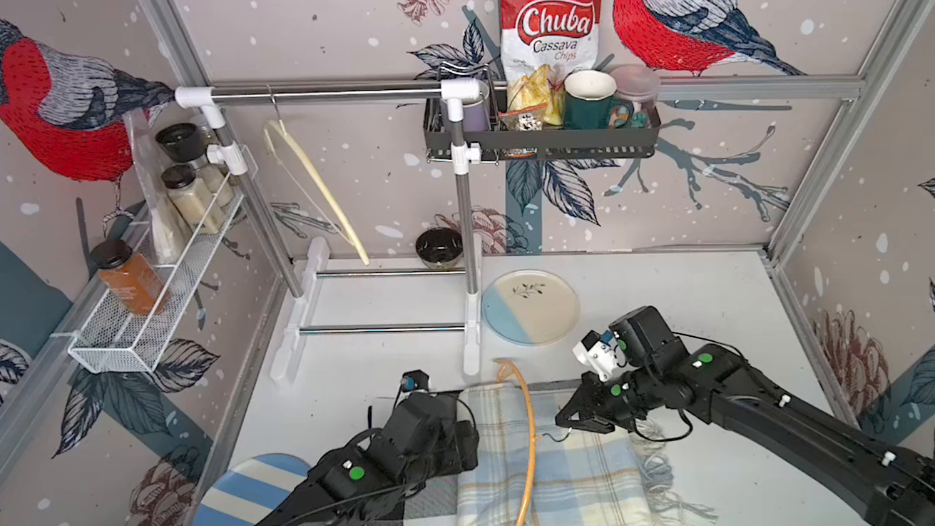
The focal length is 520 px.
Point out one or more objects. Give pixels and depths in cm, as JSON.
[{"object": "red Chuba chips bag", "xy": [550, 22], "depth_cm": 79.8}, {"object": "pink lidded jar", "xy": [638, 85], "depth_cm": 85.8}, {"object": "purple cup", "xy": [477, 115], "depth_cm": 83.3}, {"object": "small snack packet", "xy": [523, 118], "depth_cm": 85.9}, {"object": "clear plastic bag", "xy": [172, 243], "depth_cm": 72.4}, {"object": "dark green mug", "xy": [592, 98], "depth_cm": 81.3}]
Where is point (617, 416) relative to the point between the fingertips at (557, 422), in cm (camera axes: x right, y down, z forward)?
7.2, -2.7, -8.0
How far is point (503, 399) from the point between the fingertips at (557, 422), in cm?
17.0
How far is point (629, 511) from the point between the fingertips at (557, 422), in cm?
18.5
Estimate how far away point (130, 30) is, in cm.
78.7
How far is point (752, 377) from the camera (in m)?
0.564
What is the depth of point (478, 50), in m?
0.936
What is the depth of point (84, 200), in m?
0.699
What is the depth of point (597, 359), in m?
0.768
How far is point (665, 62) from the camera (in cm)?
95.6
